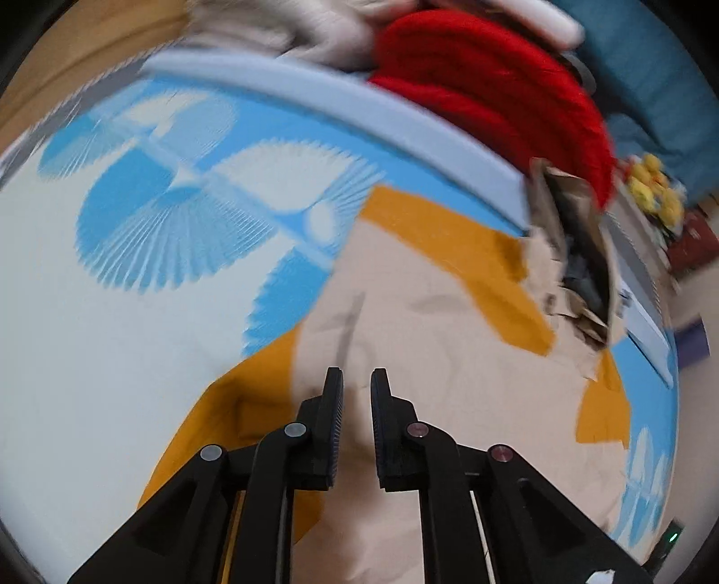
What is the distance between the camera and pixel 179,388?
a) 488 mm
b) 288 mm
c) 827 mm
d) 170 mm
d)
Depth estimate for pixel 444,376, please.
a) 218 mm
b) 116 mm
a)
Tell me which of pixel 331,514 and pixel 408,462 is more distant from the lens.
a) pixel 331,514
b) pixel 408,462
a)
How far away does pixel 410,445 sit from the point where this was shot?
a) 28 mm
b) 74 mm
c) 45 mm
b)
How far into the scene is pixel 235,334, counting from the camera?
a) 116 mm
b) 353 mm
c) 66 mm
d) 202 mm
d)
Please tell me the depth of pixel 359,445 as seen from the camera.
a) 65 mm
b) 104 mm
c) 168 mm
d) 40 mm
c)
